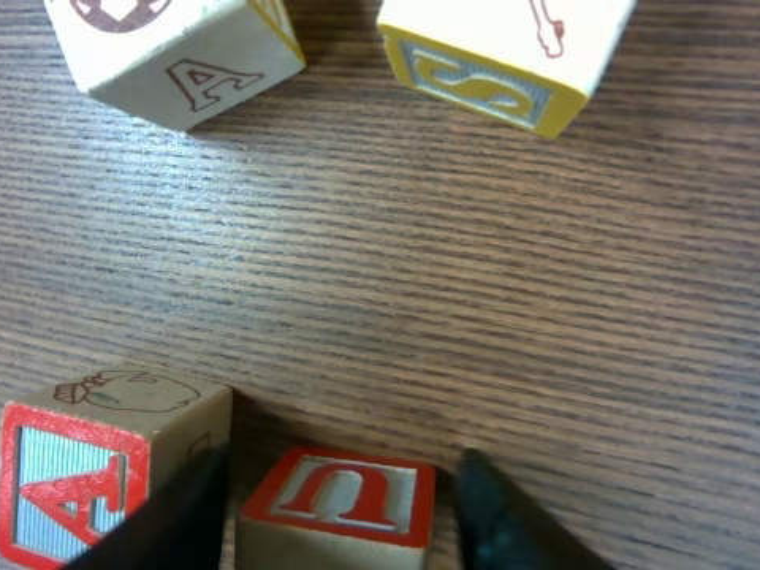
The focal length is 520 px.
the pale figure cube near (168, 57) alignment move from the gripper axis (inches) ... 1.0 to the left; 2.8 up
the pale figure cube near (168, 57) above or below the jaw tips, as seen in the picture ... above
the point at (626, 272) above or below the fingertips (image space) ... above
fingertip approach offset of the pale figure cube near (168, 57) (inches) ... 0.5
